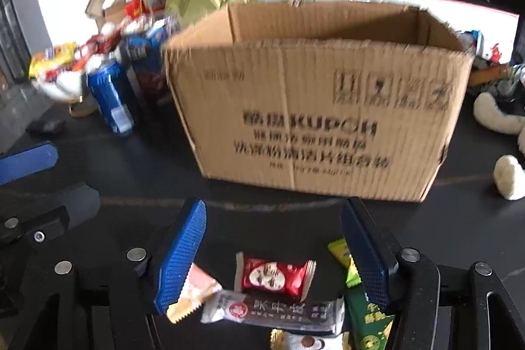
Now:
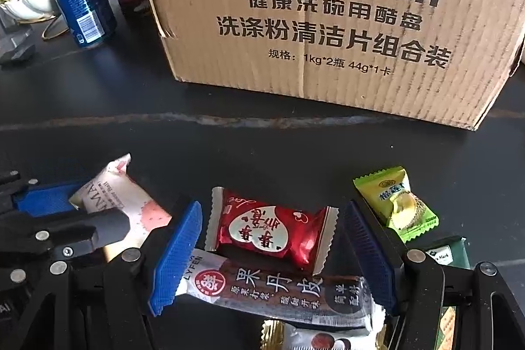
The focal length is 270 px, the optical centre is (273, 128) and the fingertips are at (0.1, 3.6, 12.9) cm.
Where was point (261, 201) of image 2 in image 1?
[268, 260]
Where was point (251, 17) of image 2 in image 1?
[256, 144]
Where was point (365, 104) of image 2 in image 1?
[336, 192]
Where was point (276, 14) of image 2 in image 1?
[272, 143]
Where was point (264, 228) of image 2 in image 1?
[270, 276]
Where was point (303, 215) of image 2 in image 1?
[293, 266]
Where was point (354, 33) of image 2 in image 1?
[323, 154]
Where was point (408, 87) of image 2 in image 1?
[364, 181]
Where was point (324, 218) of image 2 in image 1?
[307, 268]
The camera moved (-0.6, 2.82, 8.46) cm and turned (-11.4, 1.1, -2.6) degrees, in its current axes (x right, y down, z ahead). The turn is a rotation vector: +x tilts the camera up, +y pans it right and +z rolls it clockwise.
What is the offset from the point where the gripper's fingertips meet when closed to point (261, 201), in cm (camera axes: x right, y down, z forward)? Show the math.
Match in image 1: (268, 260)
Lens distortion: too large to triangulate
Depth by eye ≈ 12.5 cm
Right of the camera = (x − centre x) × depth / focal length = (261 − 273) × 12.5 / 270 = -0.6 cm
Down from the camera = (y − centre y) × depth / focal length = (201 − 128) × 12.5 / 270 = 3.4 cm
Offset = (right, down, depth) − fingertips = (-0.6, 3.4, 12.5) − (0.1, 3.6, 12.9) = (-0.7, -0.2, -0.4) cm
Would the fingertips close on that exact spot? yes
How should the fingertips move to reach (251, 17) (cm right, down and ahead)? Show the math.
Match in image 1: (256, 144)
Lens distortion: too large to triangulate
Depth by eye ≈ 14.0 cm
Right of the camera ≈ -1.2 cm
Down from the camera ≈ -6.1 cm
Offset = (right, down, depth) − fingertips = (-1.2, -6.1, 14.0) − (0.1, 3.6, 12.9) = (-1.3, -9.7, 1.1) cm
Would the fingertips close on that exact spot? no
